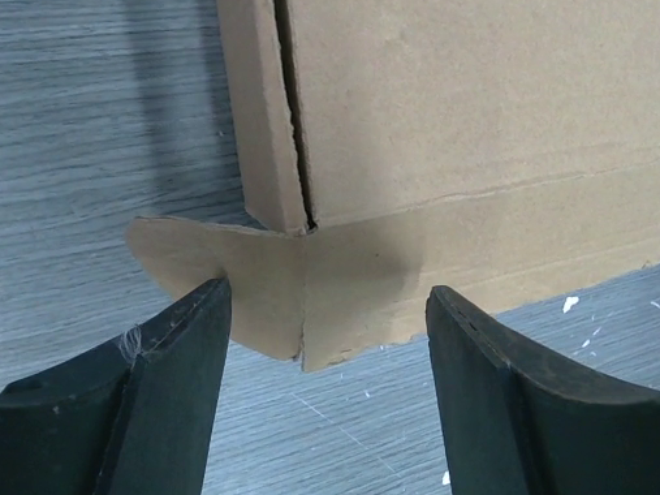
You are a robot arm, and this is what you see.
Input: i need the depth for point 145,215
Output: 175 mm.
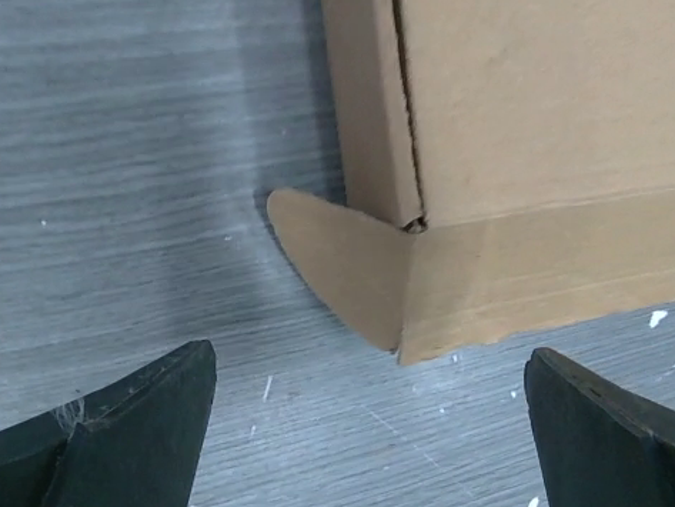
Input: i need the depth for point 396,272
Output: 167 mm.
